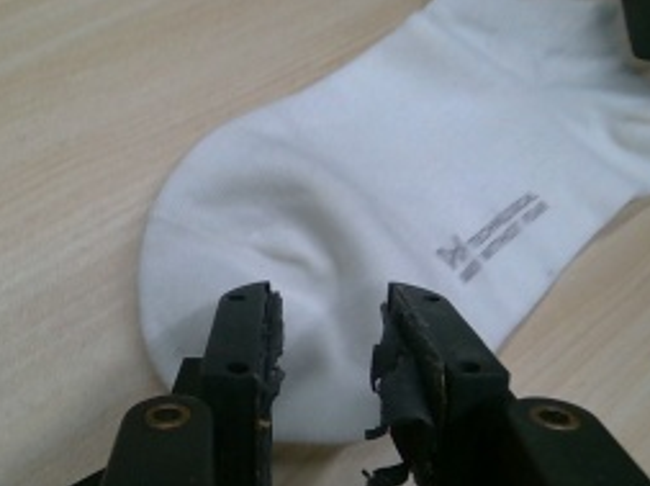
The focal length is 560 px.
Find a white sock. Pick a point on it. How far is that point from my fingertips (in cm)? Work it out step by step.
Where the fingertips would meet: pixel (330, 340), depth ≈ 11.4 cm
White sock: pixel (440, 171), depth ≈ 15.2 cm
Forward = object depth − fingertip depth = 15.2 − 11.4 = 3.8 cm
Right of the fingertips ≈ 3.3 cm
Down from the fingertips ≈ -4.4 cm
Straight-line distance = √(forward² + right² + down²) = √(3.8² + 3.3² + (-4.4)²) = 6.7 cm
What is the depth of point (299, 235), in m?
0.134
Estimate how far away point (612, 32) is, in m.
0.195
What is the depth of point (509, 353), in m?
0.134
